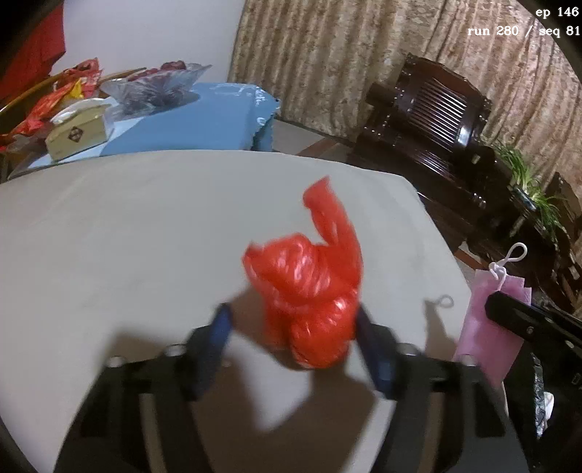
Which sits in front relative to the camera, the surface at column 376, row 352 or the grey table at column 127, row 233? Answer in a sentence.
Pretty sure it's the surface at column 376, row 352.
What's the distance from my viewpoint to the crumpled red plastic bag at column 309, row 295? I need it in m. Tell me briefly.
Maybe 0.087 metres.
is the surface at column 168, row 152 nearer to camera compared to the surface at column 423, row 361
no
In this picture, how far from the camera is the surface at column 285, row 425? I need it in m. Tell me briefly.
Estimated at 0.089 metres.
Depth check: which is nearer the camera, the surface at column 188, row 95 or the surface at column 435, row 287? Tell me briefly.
Should be the surface at column 435, row 287.
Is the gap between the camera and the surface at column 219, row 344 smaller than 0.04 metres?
no
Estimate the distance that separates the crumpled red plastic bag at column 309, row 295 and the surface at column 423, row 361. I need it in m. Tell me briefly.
Looks like 0.053 metres.
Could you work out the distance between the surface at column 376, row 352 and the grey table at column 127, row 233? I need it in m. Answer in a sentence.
I'd say 0.186 metres.
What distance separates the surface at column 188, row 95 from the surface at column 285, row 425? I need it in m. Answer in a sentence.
My estimate is 0.605 metres.
